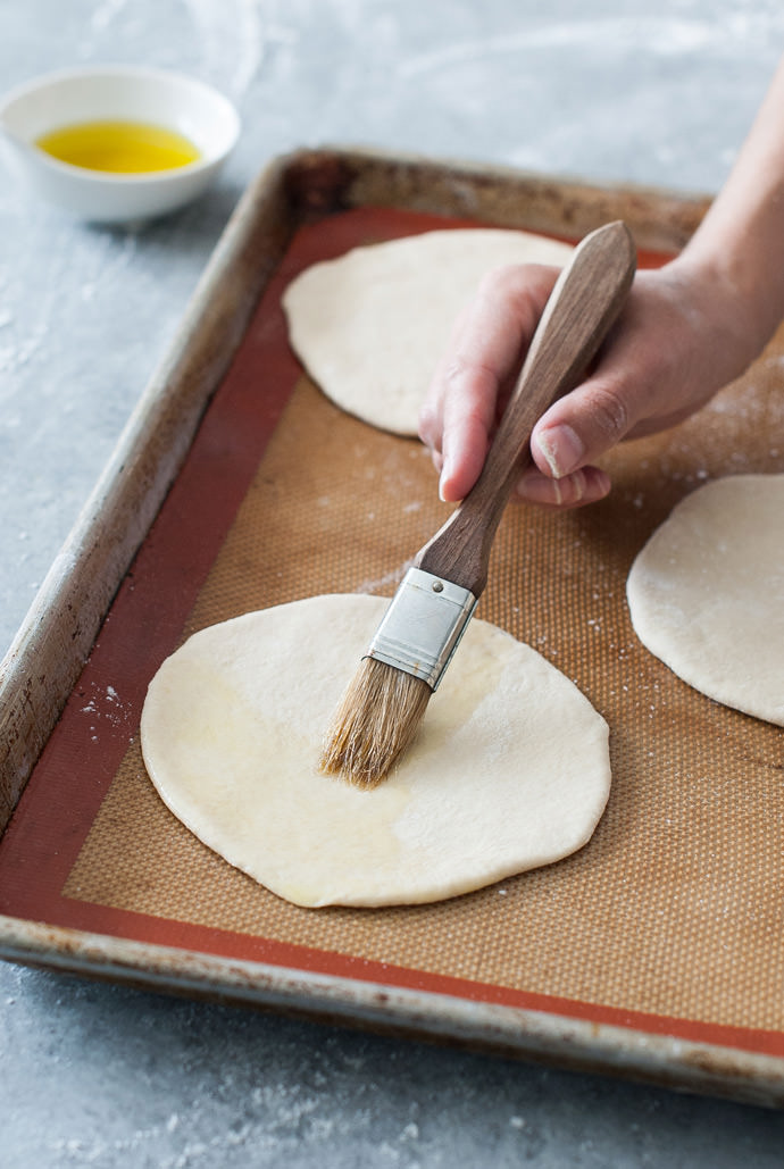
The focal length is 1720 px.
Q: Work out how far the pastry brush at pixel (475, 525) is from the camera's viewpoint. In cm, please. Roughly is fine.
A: It's about 54 centimetres away.
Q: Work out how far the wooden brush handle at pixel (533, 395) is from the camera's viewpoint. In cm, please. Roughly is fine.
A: It's about 56 centimetres away.
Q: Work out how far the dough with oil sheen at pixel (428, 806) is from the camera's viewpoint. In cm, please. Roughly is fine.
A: It's about 52 centimetres away.
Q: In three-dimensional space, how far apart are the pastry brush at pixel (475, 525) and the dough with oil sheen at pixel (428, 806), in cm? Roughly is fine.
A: Looks like 9 centimetres.
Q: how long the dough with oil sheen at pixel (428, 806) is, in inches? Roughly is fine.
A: 6 inches, roughly.
